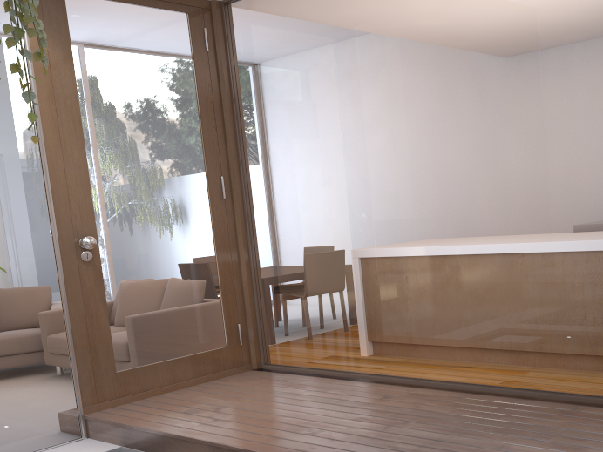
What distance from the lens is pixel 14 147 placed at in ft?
15.3

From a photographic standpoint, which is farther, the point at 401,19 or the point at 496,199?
the point at 401,19

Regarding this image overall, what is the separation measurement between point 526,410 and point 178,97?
121 inches

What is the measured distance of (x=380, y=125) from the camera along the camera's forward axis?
14.2 feet

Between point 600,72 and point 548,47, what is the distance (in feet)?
1.06

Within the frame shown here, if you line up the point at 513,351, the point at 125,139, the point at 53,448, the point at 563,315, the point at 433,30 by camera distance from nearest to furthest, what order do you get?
the point at 563,315 < the point at 513,351 < the point at 433,30 < the point at 53,448 < the point at 125,139

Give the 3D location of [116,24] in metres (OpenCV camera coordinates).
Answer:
(-1.03, -1.16, 5.03)

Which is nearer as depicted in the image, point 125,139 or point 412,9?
point 412,9

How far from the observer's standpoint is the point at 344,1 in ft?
14.7

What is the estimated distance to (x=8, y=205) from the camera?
463cm

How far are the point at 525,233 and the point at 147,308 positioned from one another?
97.9 inches

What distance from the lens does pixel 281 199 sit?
509 centimetres

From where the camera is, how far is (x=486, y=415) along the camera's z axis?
339 cm

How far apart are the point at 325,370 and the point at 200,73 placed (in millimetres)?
2090

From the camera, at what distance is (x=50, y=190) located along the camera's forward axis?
4741mm

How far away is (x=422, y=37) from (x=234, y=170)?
1816 millimetres

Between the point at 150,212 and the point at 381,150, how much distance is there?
1.54m

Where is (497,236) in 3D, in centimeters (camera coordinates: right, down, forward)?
(97, 4, 371)

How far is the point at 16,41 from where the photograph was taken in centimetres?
173

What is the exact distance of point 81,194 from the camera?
190 inches

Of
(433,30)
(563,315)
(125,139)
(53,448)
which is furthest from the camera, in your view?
(125,139)

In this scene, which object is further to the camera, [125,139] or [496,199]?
[125,139]

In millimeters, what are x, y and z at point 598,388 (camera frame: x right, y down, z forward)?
(1383, 779, 3279)
